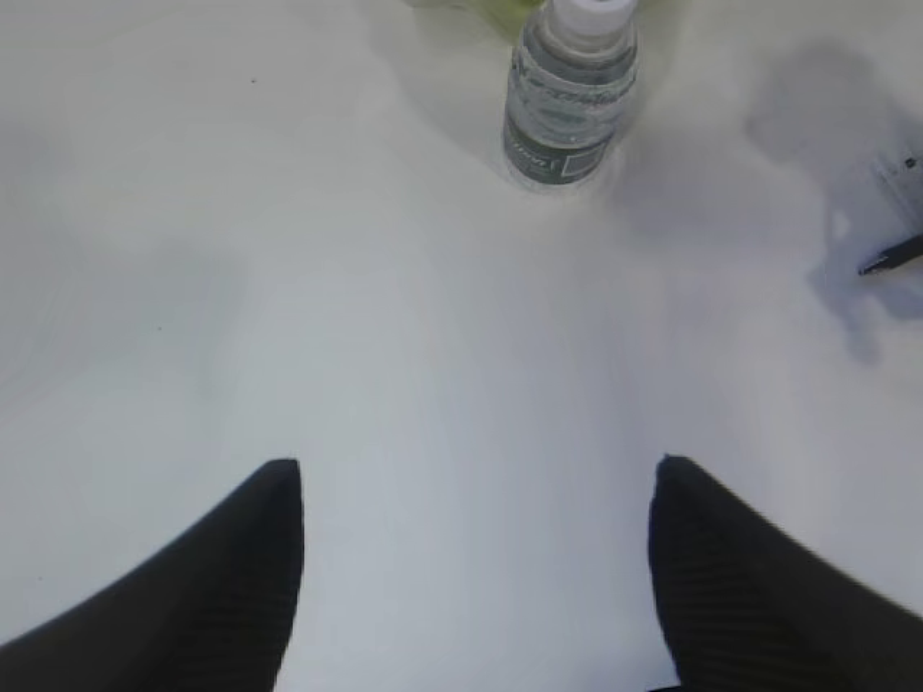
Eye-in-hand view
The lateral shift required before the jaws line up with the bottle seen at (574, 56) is 1.7 inches right.
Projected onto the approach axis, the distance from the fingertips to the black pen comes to 11.9 inches.
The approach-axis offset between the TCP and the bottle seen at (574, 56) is 8.3 inches.
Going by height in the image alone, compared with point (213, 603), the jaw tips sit higher.
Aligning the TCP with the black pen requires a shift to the right.
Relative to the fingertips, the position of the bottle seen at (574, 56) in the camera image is higher.
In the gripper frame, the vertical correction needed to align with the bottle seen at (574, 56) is 2.8 inches up.
